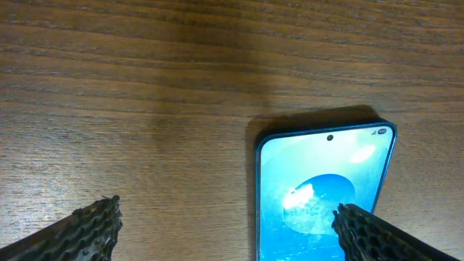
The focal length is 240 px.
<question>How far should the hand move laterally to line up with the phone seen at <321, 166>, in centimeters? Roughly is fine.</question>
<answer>Right: 5 cm</answer>
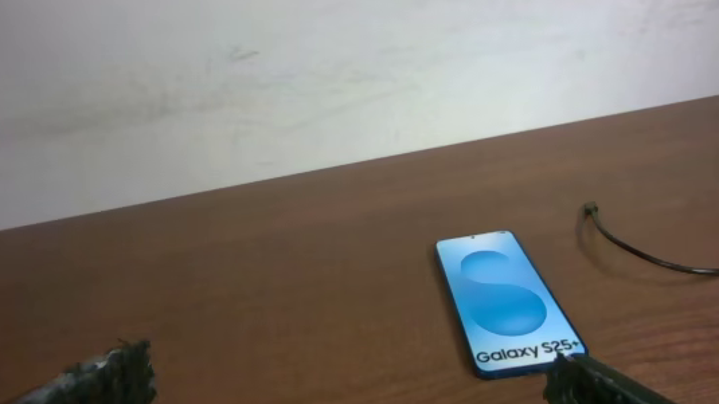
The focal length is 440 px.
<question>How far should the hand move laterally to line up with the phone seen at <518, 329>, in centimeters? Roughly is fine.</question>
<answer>Right: 11 cm</answer>
